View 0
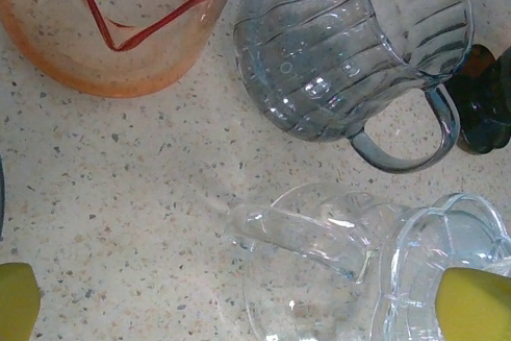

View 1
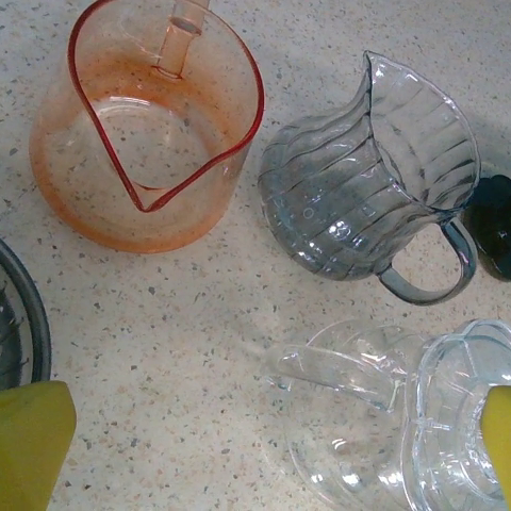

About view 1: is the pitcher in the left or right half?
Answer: right
